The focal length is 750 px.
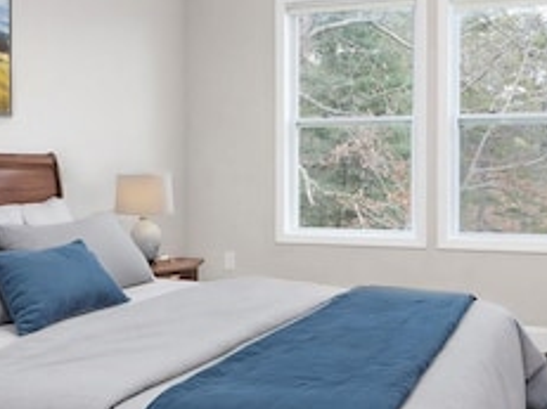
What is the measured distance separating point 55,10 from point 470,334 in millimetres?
2933

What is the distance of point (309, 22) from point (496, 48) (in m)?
1.34

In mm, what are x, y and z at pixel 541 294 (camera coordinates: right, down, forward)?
(1705, 567, 4670)

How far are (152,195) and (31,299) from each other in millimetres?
1742

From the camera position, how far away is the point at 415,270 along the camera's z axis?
16.3 ft

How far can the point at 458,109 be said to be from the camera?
192 inches

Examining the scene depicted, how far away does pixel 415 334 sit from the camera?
2499 mm

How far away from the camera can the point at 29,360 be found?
7.31 ft

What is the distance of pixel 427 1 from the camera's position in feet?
15.9

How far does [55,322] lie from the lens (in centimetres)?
276

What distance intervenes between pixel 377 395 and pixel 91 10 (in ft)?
11.2

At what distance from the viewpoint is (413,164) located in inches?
196

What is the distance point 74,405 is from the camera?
6.28ft

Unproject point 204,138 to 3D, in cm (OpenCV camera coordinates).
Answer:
(-50, -50, 554)

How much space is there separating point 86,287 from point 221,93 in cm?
280

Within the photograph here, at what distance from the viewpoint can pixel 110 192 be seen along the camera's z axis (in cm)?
472

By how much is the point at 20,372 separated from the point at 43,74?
242cm

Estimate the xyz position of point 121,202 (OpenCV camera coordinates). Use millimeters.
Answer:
(-878, -19, 4427)
